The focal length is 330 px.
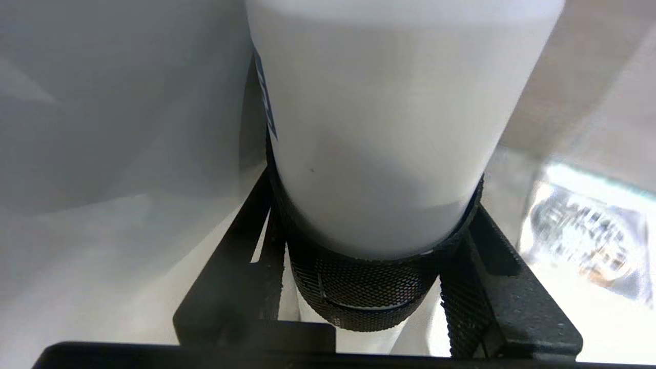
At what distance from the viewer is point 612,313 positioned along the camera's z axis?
24.9 centimetres

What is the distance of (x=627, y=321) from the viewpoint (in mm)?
245

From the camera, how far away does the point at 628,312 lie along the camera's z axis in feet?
0.818

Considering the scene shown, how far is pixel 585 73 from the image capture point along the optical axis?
11.83 inches

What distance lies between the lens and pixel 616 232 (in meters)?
0.300

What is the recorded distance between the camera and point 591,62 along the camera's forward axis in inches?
11.55
